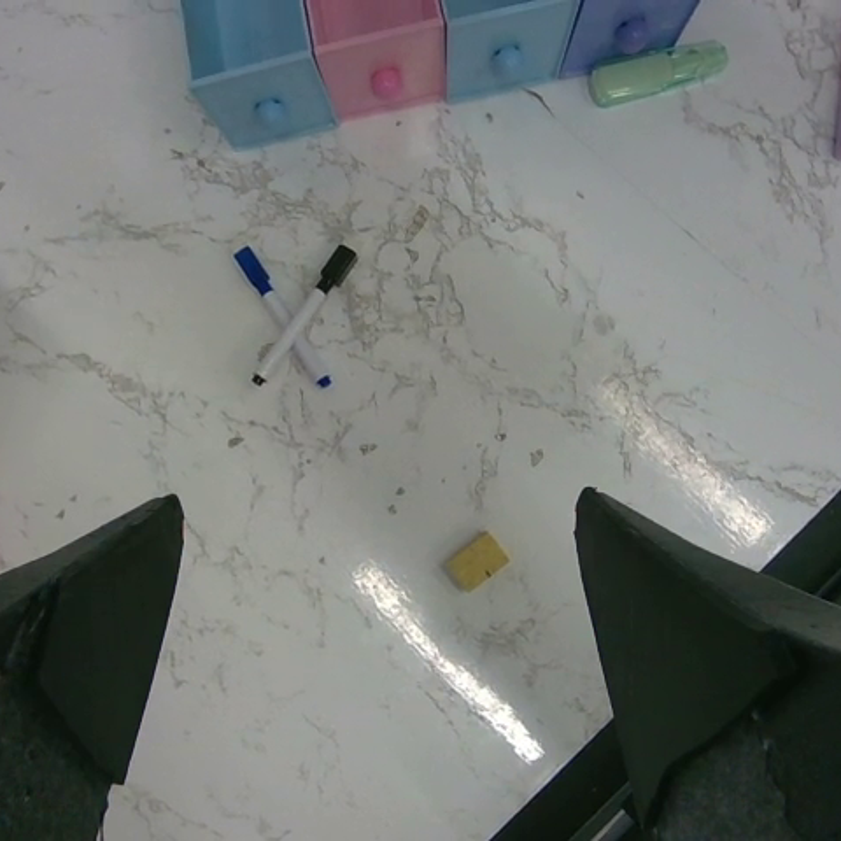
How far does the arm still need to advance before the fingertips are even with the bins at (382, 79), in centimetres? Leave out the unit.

34.2

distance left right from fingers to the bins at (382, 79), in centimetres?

right 0.2

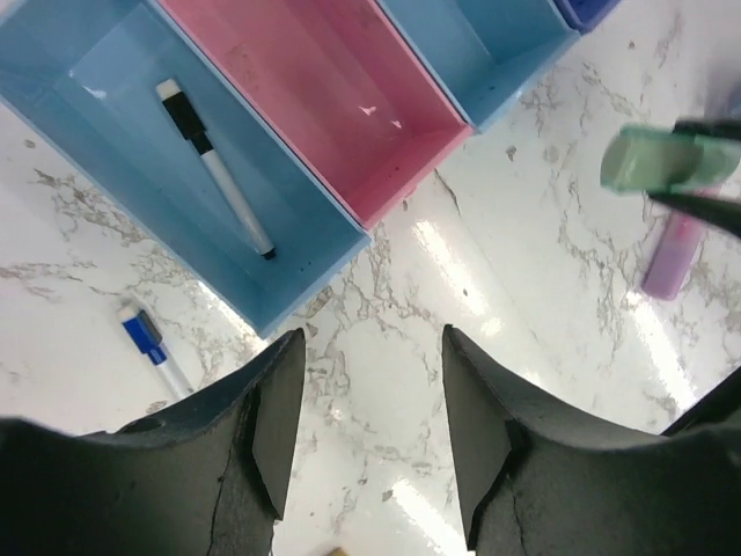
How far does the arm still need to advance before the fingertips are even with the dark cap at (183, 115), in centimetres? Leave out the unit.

14.5

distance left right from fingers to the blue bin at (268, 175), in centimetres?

left 6.4

